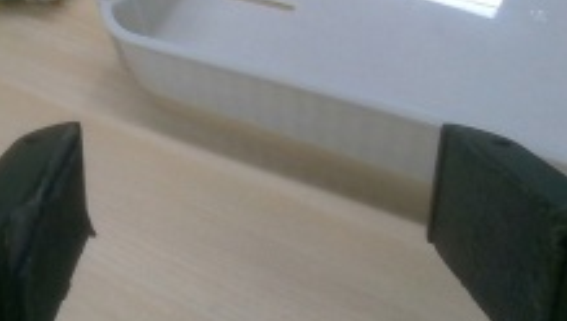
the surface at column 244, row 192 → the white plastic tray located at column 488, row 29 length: 129 millimeters
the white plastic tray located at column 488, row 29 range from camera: 251 millimeters
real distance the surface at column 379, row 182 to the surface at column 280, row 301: 57 millimeters
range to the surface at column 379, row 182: 212 millimeters
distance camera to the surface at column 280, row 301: 188 millimeters
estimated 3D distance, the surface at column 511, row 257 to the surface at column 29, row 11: 263 millimeters
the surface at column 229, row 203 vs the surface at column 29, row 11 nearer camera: the surface at column 229, row 203
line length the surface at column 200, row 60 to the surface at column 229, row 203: 53 millimeters
